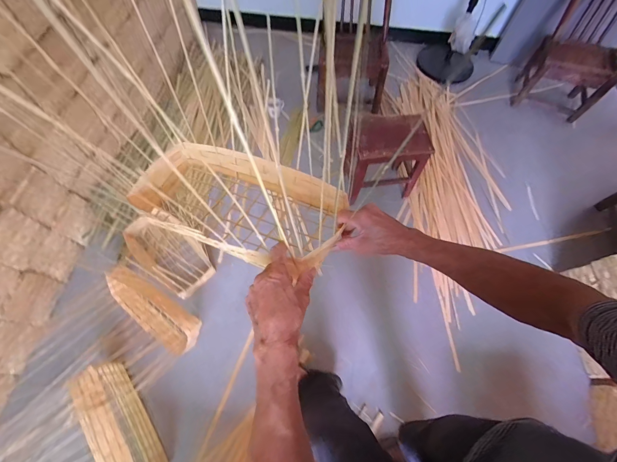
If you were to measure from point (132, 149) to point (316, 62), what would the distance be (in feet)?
3.65

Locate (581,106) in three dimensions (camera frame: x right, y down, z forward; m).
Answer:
(1.572, -0.716, 1.679)

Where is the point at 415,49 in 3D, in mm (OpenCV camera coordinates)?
(783, -1325, 2126)

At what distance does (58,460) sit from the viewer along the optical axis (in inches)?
40.29

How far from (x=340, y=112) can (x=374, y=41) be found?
1.407 feet

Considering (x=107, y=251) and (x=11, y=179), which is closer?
(x=11, y=179)

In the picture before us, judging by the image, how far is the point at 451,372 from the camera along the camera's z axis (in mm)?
1194

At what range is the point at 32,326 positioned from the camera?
1.17 metres

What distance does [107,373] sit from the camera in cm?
104.6

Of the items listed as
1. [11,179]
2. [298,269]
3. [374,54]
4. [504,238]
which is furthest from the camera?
[374,54]

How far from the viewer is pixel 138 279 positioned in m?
1.14

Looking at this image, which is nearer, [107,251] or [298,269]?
[298,269]

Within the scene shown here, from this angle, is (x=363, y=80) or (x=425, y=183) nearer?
(x=425, y=183)

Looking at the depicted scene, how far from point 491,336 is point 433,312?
8.80 inches

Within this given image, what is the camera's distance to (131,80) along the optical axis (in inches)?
56.46

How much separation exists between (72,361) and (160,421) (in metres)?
0.46

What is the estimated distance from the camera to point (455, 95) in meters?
1.83

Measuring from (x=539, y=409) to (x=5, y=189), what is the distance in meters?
2.13

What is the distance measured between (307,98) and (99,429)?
167.1 centimetres

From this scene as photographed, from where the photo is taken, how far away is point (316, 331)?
1220mm

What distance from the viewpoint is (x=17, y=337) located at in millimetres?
1119

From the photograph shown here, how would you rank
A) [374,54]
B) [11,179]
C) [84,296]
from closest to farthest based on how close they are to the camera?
1. [11,179]
2. [84,296]
3. [374,54]

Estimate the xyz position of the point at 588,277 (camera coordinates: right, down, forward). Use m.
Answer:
(1.096, 0.183, 1.141)
